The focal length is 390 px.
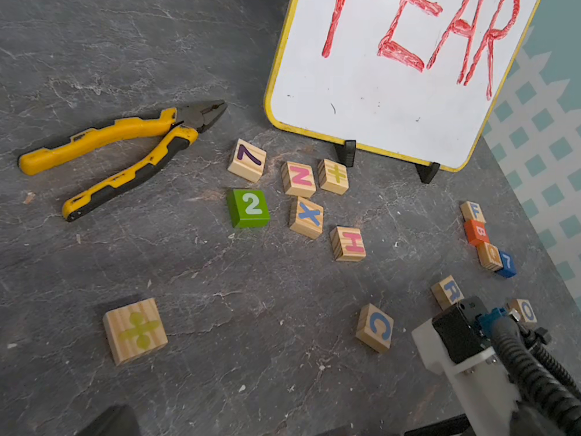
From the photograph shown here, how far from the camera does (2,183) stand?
10.51 inches

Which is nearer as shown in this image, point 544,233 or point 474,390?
point 474,390

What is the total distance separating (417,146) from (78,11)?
39.2cm

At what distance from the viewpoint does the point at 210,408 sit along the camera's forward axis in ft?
0.87

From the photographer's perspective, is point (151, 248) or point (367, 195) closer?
point (151, 248)

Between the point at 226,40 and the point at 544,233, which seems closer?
the point at 226,40

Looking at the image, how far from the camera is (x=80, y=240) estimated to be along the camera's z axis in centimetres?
27.4

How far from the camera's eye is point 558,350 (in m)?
0.52

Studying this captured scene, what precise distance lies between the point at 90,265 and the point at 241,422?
5.59 inches

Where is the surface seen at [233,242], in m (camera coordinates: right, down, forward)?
(-0.046, 0.019, 0.334)

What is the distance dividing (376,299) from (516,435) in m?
0.30

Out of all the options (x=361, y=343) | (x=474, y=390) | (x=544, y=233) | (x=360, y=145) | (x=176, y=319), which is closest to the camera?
(x=474, y=390)

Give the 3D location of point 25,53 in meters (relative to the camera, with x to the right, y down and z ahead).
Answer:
(-0.205, -0.121, 0.317)

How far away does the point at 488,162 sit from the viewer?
0.69m

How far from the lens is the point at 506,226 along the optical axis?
609 millimetres

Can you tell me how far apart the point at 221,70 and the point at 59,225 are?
0.23m

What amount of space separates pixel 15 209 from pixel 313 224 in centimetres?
22.6

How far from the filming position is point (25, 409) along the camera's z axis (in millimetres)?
221

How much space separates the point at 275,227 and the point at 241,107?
0.13m

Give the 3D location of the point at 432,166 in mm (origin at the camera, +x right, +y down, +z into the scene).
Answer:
(198, -67, 522)

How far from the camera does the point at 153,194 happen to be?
0.32 metres

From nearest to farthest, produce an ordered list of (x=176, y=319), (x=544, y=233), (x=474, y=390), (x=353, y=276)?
(x=474, y=390), (x=176, y=319), (x=353, y=276), (x=544, y=233)

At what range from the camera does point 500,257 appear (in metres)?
0.53
